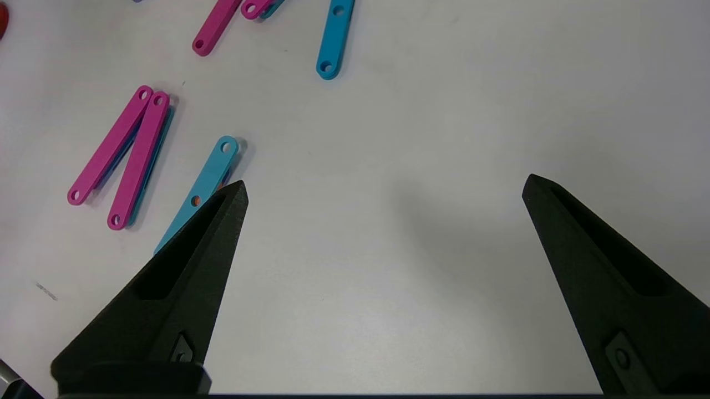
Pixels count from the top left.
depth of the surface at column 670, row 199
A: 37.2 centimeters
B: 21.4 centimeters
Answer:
B
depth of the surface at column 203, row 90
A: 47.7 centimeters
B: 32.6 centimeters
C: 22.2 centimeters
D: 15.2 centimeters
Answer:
B
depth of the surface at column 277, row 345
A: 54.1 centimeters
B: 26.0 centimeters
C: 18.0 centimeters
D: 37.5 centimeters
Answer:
B
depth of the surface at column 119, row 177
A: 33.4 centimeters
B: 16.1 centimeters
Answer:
A
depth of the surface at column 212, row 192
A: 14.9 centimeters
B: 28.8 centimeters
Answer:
B
